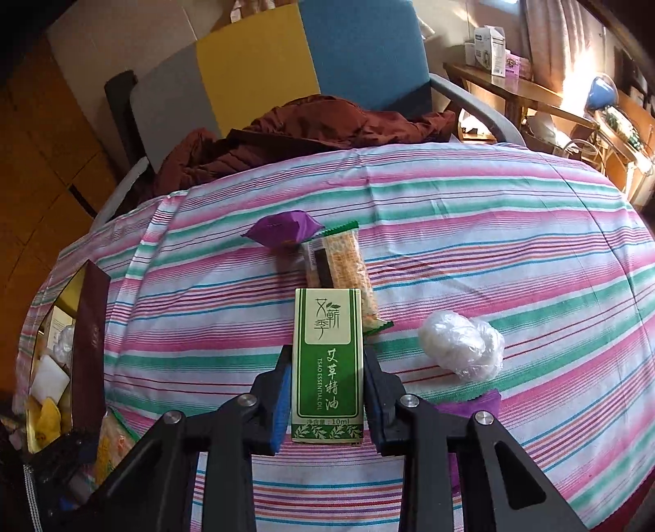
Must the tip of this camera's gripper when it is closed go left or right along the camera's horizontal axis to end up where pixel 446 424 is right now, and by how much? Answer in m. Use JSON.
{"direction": "right", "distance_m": 0.038}

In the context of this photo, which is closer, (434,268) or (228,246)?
(434,268)

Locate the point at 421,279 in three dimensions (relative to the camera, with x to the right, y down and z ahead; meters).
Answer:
(0.080, -0.006, 0.202)

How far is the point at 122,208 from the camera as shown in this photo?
0.716m

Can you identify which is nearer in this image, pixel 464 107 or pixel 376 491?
pixel 376 491

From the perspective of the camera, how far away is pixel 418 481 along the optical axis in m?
0.043

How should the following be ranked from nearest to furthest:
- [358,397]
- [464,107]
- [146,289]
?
[358,397], [146,289], [464,107]

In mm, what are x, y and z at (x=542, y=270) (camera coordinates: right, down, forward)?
(211, -16, 178)

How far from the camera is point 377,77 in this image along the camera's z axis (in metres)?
0.582

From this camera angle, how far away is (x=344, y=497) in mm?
123

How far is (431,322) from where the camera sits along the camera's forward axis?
0.484 ft

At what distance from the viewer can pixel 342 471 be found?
134mm

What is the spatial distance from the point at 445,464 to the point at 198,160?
2.113 feet

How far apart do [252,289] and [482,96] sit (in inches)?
49.78

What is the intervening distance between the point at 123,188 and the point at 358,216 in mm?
934

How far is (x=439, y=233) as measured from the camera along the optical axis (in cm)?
22.4

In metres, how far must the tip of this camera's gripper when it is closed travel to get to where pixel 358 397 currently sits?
0.038

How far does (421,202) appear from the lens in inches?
9.78

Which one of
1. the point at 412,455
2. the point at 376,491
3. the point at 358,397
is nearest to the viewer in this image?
the point at 412,455

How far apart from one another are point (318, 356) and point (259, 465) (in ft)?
0.382

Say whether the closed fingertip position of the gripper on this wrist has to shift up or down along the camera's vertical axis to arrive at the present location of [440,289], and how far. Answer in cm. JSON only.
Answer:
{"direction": "up", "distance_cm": 3.4}

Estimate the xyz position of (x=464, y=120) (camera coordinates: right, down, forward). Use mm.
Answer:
(715, -860, 941)

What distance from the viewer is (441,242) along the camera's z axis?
0.218 metres

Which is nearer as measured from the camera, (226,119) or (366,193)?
(366,193)

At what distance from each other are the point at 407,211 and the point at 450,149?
6.49 inches

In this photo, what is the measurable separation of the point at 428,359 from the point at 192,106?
101.2 centimetres

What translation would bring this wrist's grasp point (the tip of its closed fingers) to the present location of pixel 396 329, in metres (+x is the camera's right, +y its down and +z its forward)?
(0.052, -0.004, 0.055)
